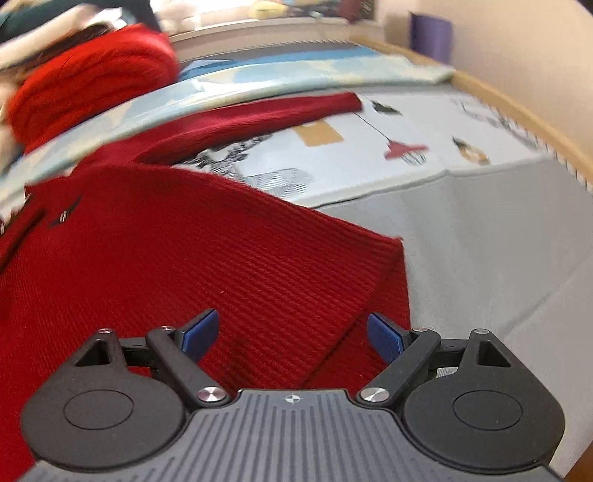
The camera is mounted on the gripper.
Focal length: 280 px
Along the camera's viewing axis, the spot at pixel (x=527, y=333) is 176 millimetres out.
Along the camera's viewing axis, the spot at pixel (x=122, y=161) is 357 millimetres out.
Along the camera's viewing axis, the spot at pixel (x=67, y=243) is 249 millimetres out.
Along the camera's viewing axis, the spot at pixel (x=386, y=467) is 36 millimetres out.
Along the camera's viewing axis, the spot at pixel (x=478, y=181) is 317 millimetres out.
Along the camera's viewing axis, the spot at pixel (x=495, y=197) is 294 millimetres out.
